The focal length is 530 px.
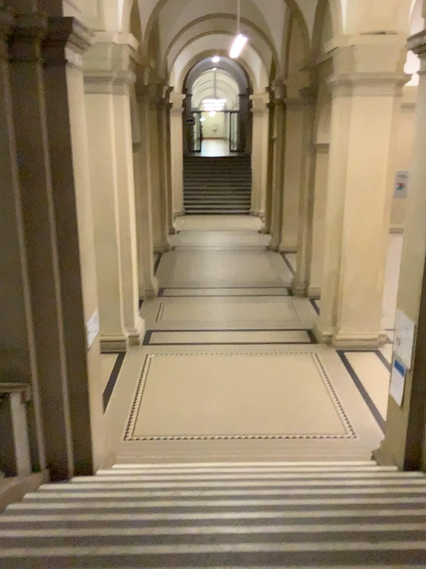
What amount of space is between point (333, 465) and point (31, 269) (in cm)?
309

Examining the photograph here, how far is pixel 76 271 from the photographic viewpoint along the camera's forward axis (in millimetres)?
4497

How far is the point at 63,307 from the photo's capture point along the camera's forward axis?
4.56 m

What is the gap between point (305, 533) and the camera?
2847 millimetres

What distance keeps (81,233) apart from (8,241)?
59cm

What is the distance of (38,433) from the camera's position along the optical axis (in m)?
4.47

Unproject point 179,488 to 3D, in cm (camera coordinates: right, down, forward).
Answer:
(-24, 149, 395)

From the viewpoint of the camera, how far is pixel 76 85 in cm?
418

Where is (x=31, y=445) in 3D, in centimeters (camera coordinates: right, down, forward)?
(-149, 131, 441)

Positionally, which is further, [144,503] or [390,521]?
[144,503]

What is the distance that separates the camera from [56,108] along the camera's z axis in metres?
4.03

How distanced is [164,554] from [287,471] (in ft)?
7.06

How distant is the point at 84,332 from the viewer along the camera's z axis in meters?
4.69

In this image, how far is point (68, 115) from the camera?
4120mm

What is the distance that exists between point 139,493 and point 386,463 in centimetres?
233

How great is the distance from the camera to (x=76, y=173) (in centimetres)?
433

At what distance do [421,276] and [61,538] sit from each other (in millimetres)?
3394

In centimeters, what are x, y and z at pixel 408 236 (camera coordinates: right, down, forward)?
(173, -42, 466)

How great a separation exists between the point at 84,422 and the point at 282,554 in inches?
108
